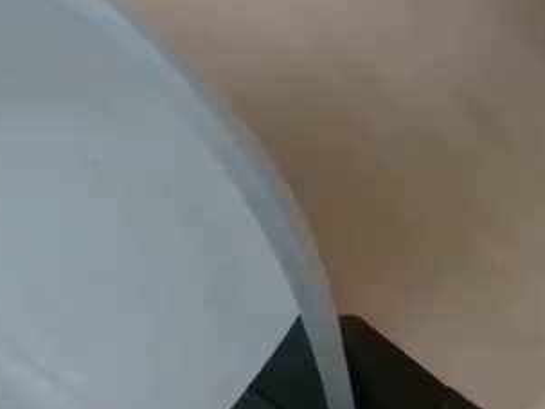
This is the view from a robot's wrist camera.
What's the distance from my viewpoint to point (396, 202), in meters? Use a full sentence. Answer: From the viewpoint of this photo, point (396, 202) is 0.159 meters away.
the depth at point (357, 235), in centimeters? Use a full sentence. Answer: The camera sees point (357, 235) at a depth of 16.5 centimeters.
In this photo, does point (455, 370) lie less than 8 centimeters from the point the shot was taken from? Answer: no
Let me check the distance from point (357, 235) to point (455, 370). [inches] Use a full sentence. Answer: The real-world distance between point (357, 235) and point (455, 370) is approximately 1.8 inches.
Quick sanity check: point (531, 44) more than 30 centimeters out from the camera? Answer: no
